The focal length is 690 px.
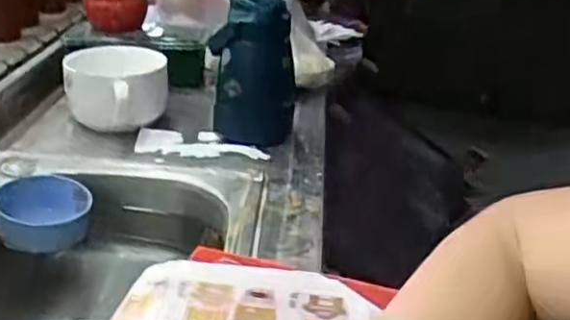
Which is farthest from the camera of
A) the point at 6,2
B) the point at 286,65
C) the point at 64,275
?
the point at 6,2

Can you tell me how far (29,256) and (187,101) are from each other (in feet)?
1.32

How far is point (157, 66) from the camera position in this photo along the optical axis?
1039 millimetres

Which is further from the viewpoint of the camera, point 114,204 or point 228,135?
point 228,135

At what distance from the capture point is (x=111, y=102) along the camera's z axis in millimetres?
921

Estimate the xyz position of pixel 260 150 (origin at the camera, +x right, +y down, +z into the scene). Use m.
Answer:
(-0.034, -0.013, 0.943)

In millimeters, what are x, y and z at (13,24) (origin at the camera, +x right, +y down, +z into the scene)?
(-503, -252, 1264)

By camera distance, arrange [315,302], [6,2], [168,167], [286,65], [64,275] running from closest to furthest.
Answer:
[315,302], [64,275], [168,167], [286,65], [6,2]

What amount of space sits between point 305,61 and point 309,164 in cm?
28.4

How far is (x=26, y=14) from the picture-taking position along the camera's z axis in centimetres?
128.2

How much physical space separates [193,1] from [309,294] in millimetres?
919

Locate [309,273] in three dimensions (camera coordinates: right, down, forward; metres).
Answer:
(0.022, 0.106, 0.641)

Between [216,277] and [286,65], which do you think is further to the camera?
[286,65]

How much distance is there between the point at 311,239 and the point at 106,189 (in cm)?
29.5

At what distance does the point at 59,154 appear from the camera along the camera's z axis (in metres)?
0.92

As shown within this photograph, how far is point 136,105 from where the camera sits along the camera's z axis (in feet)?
3.24

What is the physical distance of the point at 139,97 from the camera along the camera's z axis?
0.99 metres

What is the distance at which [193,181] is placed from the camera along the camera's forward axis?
844 millimetres

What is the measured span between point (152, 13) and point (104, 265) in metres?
0.61

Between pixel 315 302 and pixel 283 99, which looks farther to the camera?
pixel 283 99

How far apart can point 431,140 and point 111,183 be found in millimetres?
2193

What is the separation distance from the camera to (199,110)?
43.25 inches

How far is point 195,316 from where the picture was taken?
582mm
